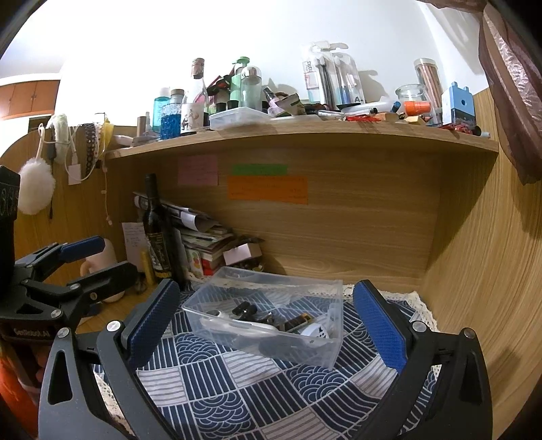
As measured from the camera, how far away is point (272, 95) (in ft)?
1.15

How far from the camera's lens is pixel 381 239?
1.386ft

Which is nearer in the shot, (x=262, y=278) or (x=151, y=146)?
(x=151, y=146)

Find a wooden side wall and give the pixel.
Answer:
(491, 271)

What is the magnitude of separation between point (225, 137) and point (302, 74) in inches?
11.73

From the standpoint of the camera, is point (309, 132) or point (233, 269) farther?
point (233, 269)

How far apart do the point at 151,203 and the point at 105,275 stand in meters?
0.36

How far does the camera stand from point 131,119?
24.78 inches

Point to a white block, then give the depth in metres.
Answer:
(317,330), 0.296 metres

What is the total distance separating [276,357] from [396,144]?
0.39m

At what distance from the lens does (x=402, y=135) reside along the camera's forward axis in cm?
18.6

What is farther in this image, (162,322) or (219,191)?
(219,191)

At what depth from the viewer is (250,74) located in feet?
1.07

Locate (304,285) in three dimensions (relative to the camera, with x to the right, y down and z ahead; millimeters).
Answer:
(81, 127, 417)

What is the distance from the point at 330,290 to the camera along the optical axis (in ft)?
1.29

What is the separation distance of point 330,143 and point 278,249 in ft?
0.97

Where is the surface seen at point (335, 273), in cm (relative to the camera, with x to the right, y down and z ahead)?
(17.3, 12.1, 48.7)

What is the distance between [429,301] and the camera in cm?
33.4

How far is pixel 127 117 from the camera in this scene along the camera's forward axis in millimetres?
637
